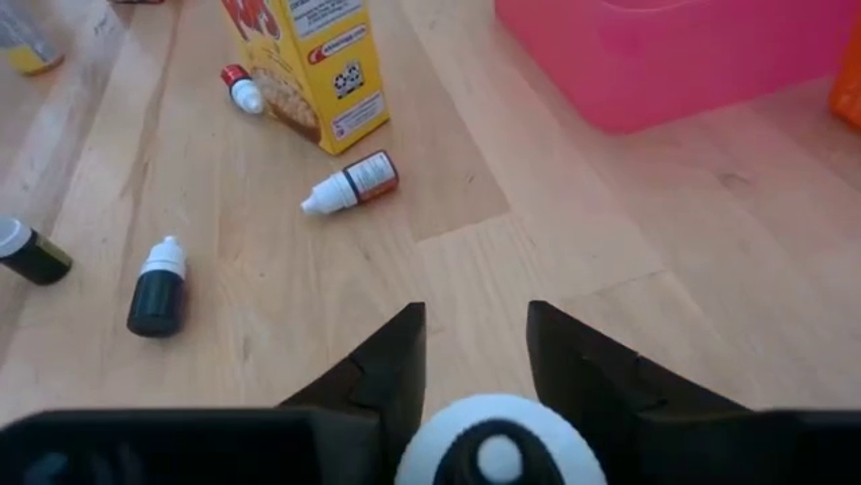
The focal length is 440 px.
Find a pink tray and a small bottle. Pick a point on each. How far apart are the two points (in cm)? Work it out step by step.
Pink tray: pixel (650, 61), depth ≈ 19.1 cm
Small bottle: pixel (369, 179), depth ≈ 20.9 cm
Offset across the image ≈ 13.6 cm
Depth offset = 20.9 - 19.1 = 1.8 cm
Straight-line distance = sqrt(offset across the image^2 + depth offset^2) = sqrt(13.6^2 + 1.8^2) = 13.7 cm
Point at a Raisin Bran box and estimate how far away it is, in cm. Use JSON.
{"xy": [306, 41], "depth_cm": 19.4}
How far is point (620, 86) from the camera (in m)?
0.199
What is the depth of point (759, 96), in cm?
23.1
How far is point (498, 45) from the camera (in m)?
0.298
